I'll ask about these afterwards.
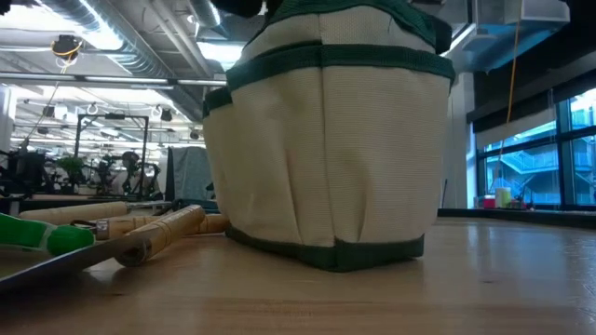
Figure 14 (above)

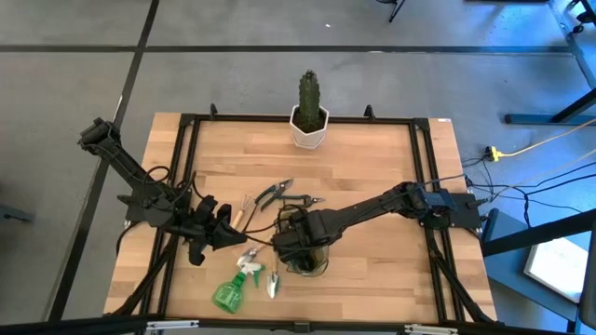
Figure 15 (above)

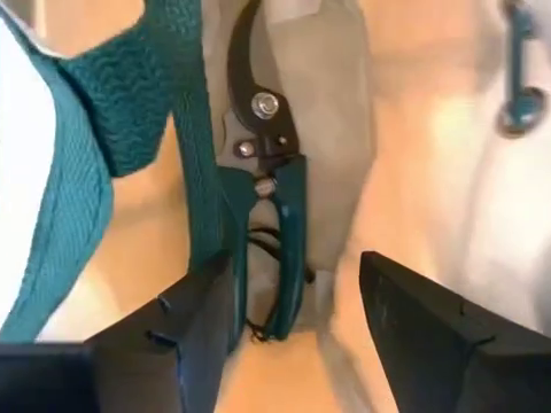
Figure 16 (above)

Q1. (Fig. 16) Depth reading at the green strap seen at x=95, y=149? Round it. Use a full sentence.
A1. The green strap seen at x=95, y=149 lies at roughly 8 centimetres from the camera.

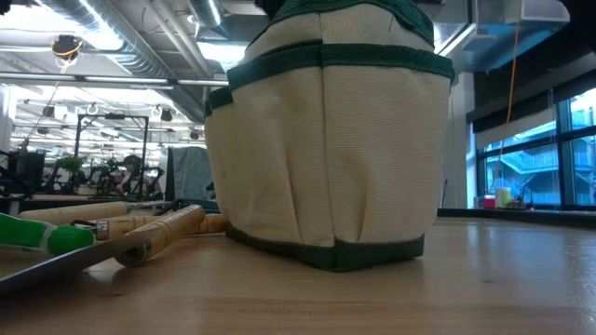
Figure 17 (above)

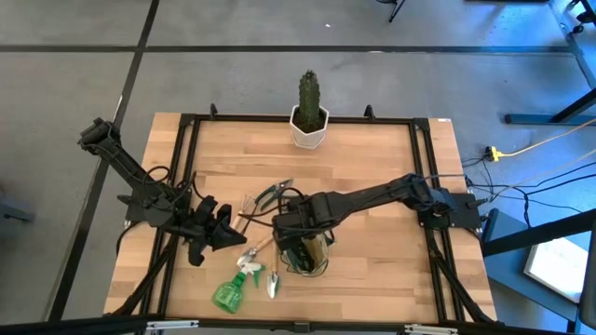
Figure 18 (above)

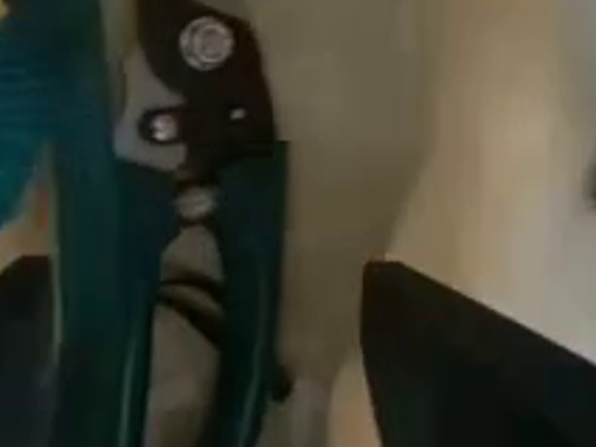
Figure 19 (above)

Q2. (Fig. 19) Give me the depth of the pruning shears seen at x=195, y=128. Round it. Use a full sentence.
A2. The camera sees the pruning shears seen at x=195, y=128 at a depth of 23 centimetres.

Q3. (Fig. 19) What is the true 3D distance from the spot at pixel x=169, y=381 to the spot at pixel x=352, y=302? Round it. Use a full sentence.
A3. The estimated distance from the spot at pixel x=352, y=302 to the spot at pixel x=169, y=381 is 5 centimetres.

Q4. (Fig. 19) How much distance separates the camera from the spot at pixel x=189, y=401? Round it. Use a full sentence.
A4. From the lens, the spot at pixel x=189, y=401 is about 25 centimetres away.

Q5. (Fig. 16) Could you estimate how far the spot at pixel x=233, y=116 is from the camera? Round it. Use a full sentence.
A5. The spot at pixel x=233, y=116 appears at a camera distance of 18 centimetres.

